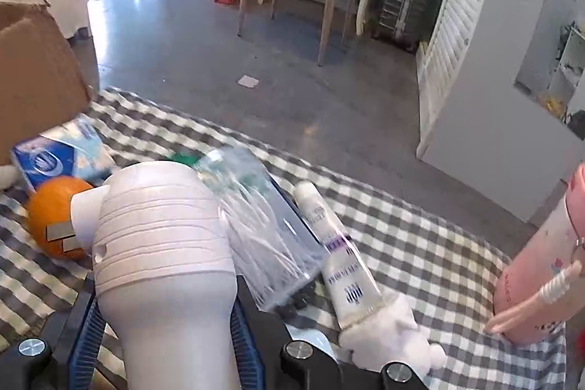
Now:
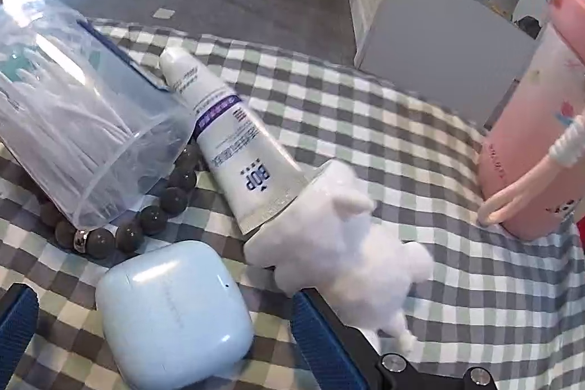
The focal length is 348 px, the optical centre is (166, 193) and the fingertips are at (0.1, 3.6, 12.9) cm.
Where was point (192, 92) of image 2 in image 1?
[320, 226]
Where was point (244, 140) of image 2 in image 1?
[350, 269]
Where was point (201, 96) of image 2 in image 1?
[326, 231]
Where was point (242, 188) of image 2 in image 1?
[344, 299]
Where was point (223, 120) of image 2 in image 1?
[339, 253]
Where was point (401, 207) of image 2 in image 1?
[435, 317]
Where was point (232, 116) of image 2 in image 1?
[344, 252]
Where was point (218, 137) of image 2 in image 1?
[333, 264]
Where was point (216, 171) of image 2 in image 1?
[329, 285]
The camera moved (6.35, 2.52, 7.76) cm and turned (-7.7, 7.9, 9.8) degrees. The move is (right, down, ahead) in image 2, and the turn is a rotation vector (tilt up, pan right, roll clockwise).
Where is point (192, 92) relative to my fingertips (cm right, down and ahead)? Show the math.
In image 1: (320, 226)
Lens distortion: too large to triangulate
Depth by eye ≈ 16.6 cm
Right of the camera ≈ 1.3 cm
Down from the camera ≈ -5.0 cm
Offset = (right, down, depth) − fingertips = (1.3, -5.0, 16.6) − (0.1, 3.6, 12.9) = (1.2, -8.6, 3.7) cm
If I closed now, would that point be between the fingertips? no
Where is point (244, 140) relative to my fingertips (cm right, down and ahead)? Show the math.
In image 1: (350, 269)
Lens distortion: too large to triangulate
Depth by eye ≈ 14.3 cm
Right of the camera = (x − centre x) × depth ÷ focal length = (244 − 166) × 14.3 ÷ 348 = 3.2 cm
Down from the camera = (y − centre y) × depth ÷ focal length = (140 − 193) × 14.3 ÷ 348 = -2.2 cm
Offset = (right, down, depth) − fingertips = (3.2, -2.2, 14.3) − (0.1, 3.6, 12.9) = (3.1, -5.8, 1.4) cm
If I closed now, would that point be between the fingertips? no
